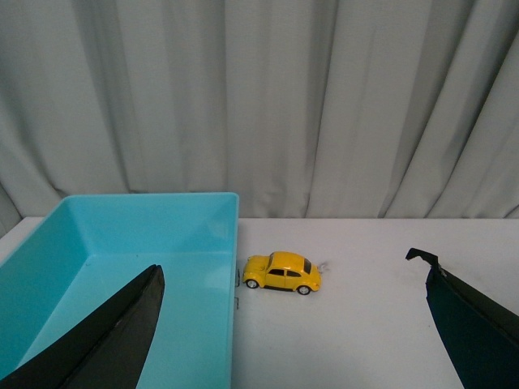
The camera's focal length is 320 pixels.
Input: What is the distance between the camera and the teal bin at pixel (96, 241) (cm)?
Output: 48.5 centimeters
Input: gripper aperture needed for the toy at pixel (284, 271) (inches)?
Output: 1.9 inches
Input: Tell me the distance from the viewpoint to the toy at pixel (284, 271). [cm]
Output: 42.1 centimeters
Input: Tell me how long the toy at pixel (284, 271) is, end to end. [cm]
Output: 10.1 centimeters
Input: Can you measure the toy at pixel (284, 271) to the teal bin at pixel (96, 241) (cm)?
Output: 28.7 centimeters
